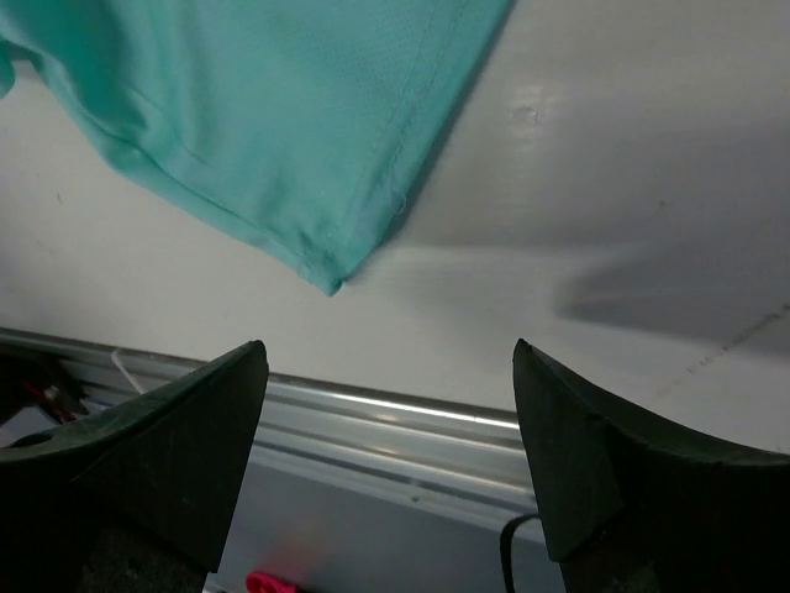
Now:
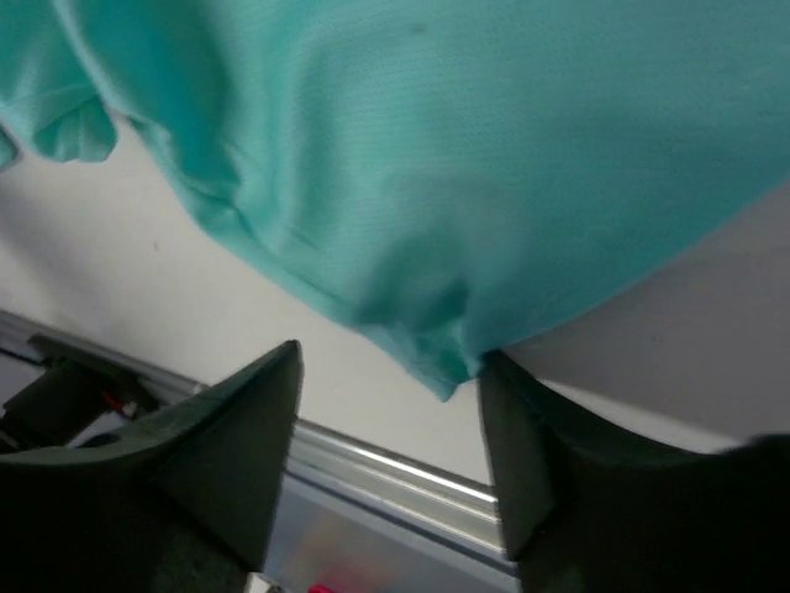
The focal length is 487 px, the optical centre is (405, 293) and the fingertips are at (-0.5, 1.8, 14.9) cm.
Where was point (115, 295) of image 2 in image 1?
[26, 265]
